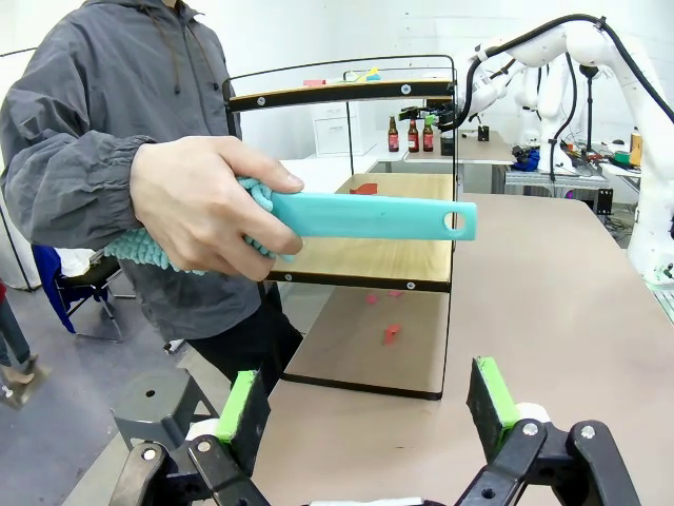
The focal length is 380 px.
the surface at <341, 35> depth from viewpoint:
3.334 metres.
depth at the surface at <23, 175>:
0.237 metres.
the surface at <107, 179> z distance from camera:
0.238 metres.
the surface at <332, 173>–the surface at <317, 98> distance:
1.213 metres.
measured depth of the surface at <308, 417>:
0.416 metres.
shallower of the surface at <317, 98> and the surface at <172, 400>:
The surface at <317, 98>.
